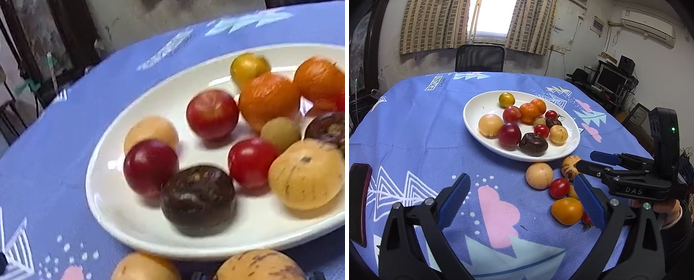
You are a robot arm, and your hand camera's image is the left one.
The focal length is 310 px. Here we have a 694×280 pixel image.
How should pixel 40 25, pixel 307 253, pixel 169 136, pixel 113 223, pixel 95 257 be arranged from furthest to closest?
1. pixel 40 25
2. pixel 169 136
3. pixel 95 257
4. pixel 113 223
5. pixel 307 253

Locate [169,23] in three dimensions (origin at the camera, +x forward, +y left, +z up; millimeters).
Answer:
(1516, 43, 592)

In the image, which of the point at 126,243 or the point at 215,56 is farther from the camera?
the point at 215,56

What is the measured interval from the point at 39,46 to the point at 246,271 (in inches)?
76.34

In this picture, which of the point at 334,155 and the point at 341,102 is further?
the point at 341,102

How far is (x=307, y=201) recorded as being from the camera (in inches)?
5.61

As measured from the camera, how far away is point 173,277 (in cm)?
14.8

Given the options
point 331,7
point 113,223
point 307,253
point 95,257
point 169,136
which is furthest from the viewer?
point 331,7

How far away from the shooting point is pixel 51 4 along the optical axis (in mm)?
1486

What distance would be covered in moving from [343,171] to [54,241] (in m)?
0.235

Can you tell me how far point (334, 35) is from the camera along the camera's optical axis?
36.6 centimetres

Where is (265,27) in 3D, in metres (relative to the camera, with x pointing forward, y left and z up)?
(0.474, -0.139, 0.191)

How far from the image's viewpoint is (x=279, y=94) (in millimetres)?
208

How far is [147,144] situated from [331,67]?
0.143 meters

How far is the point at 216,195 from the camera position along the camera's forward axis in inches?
6.56

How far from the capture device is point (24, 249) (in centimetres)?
26.6

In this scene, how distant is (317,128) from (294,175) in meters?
0.052

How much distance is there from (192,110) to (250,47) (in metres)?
0.237

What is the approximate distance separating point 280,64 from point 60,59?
1635mm

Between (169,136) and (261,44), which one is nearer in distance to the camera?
(169,136)

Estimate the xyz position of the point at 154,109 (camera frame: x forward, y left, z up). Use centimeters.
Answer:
(31.5, 1.9, 3.0)

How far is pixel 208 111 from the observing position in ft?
0.748

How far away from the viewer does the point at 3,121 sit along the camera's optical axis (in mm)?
2702
